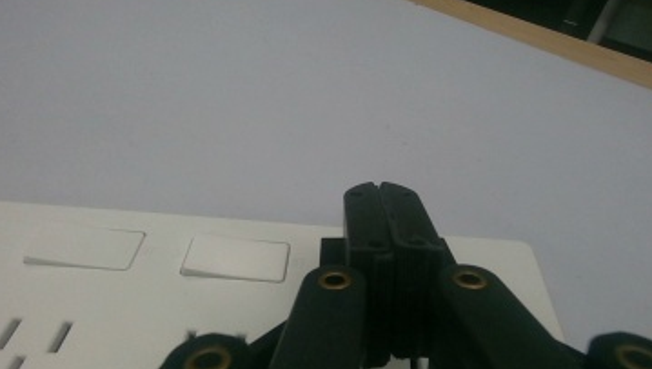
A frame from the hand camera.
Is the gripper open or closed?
The gripper is closed, with its two fingers pressed together.
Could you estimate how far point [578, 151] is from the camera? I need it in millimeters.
approx. 200 mm
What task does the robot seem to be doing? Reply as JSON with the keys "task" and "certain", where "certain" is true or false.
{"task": "possibly pressing a rocker switch on a white panel with sockets", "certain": false}
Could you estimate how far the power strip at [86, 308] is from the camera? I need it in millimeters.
approx. 104 mm
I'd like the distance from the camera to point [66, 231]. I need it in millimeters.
approx. 119 mm
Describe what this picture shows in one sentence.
A black two-fingered gripper is held over a white panel with rocker switches and socket slots, which lies on a pale grey surface with a wooden edge in the top right corner.
